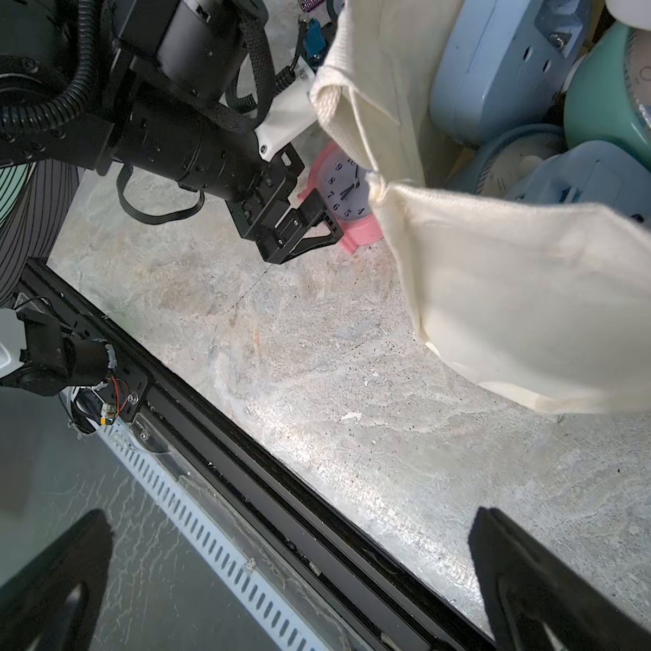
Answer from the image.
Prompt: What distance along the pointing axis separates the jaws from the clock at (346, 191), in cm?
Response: around 34.9 centimetres

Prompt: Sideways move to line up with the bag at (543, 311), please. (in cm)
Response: right by 9.6 centimetres

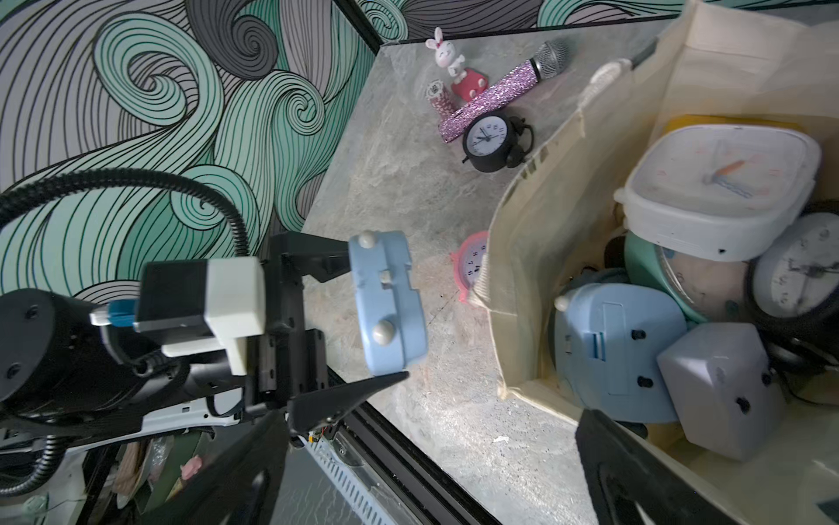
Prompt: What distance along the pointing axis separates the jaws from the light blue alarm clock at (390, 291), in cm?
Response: around 9.6 centimetres

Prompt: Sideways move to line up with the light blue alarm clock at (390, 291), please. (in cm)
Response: left by 2.4 centimetres

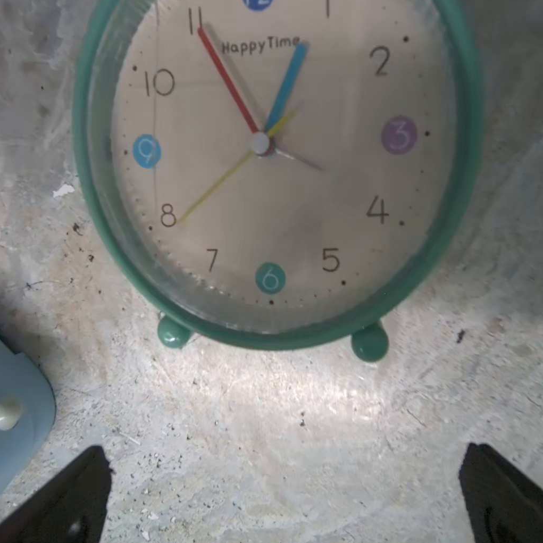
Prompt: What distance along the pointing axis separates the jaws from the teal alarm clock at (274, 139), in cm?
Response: around 6.6 centimetres

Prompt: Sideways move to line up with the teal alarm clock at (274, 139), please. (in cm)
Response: left by 0.3 centimetres

